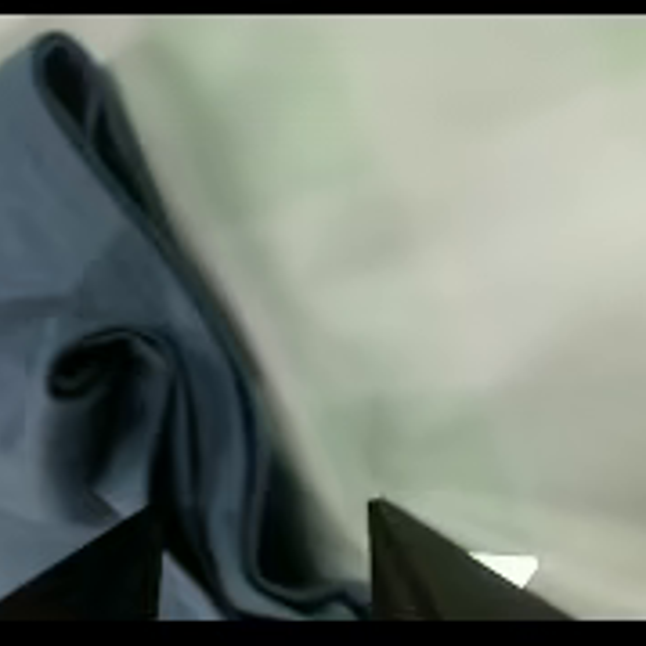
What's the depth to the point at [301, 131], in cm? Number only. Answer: 16.4
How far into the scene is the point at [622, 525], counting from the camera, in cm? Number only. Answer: 16.0
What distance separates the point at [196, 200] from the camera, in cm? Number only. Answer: 18.8
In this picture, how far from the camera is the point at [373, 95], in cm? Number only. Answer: 15.2
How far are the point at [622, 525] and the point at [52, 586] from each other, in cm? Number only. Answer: 10.5
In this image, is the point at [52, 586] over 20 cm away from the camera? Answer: no
